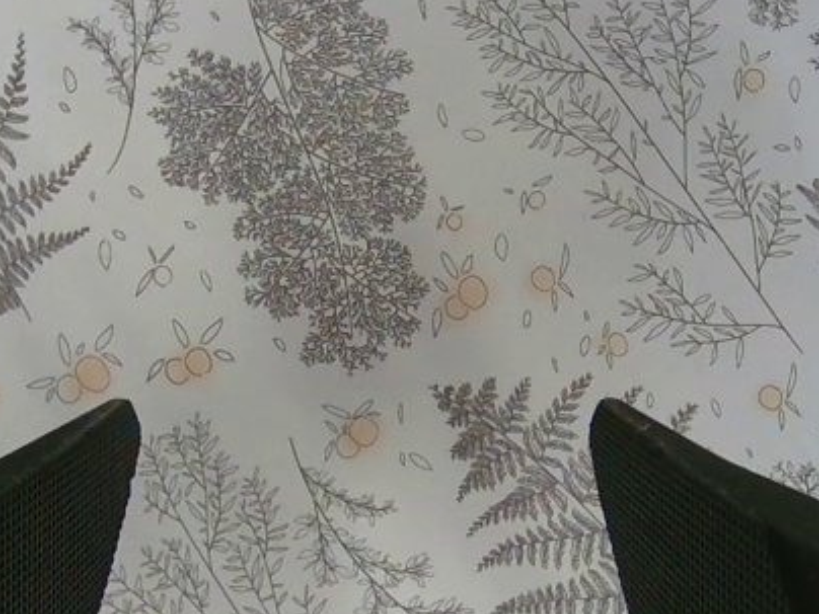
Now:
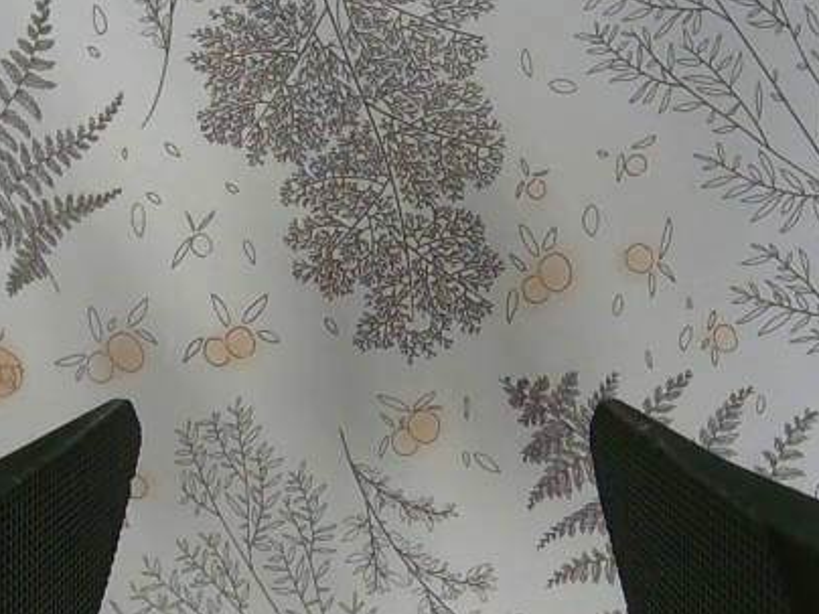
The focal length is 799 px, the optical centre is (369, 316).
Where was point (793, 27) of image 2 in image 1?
[657, 86]
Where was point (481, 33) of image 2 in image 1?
[403, 91]
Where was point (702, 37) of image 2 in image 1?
[585, 94]
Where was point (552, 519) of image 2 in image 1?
[479, 510]
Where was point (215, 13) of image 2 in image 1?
[174, 74]
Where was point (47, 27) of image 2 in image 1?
[22, 86]
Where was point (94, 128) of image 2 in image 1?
[64, 174]
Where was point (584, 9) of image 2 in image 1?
[488, 71]
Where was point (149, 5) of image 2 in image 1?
[114, 67]
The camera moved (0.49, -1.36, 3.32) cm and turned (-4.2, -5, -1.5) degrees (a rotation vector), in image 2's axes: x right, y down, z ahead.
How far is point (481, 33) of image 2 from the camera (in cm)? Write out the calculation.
In image 1: (403, 91)
Lens distortion: small
Corrected for the turn = (403, 91) rotated by (4.2, 5, 1.5) degrees = (482, 26)
Shift in y = 26 - 33 = -7 px, too small to triangulate
Depth: about 22.4 cm
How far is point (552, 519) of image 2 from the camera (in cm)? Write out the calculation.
In image 1: (479, 510)
Lens distortion: small
Corrected for the turn = (479, 510) rotated by (4.2, 5, 1.5) degrees = (544, 455)
Shift in y = 455 - 519 = -64 px
Pixels from centre = 455 - 316 = 139 px
Depth = (focal length * move down - pixels from centre * move ahead) / shift = (799 * (-1.36) - 139 * 3.32) / (-64) = (-1086.64 - 461.48) / (-64) = -1548.12 / (-64) = 24.2 cm
